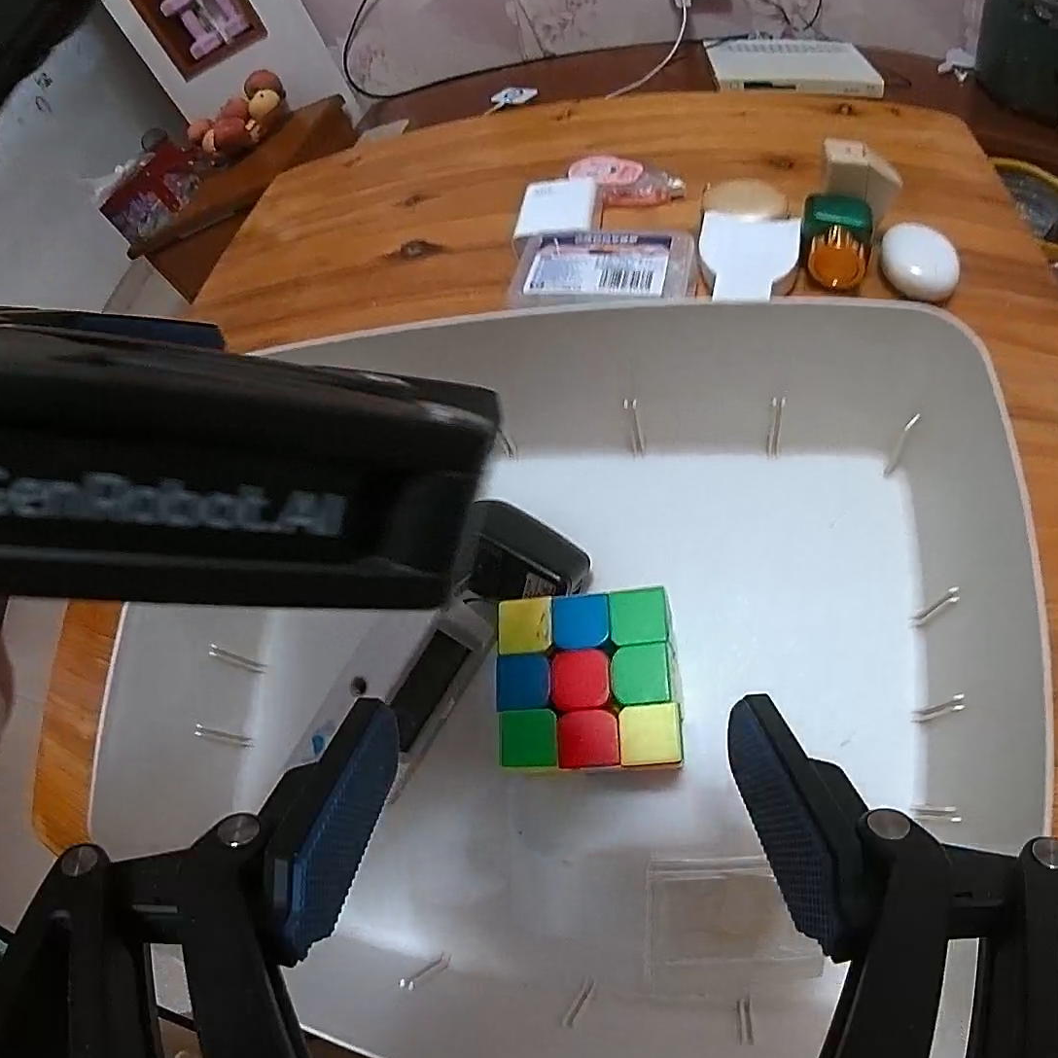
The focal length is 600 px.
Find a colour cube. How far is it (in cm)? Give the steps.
Position in the image: (591, 681)
Edges: (496, 685), (677, 676)
Size in the image = √((677 − 496)² + (685 − 676)²) = 181 px
Real size ≈ 5.4 cm
Distance from the camera = focal length × real size / size in the image = 600 × 5.4 / 181 = 17.9 cm
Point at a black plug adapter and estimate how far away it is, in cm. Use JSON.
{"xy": [528, 557], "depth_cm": 21.6}
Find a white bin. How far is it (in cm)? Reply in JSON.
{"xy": [985, 465], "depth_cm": 15.4}
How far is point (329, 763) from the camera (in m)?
0.09
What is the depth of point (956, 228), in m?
0.28
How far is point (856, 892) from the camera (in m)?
0.06
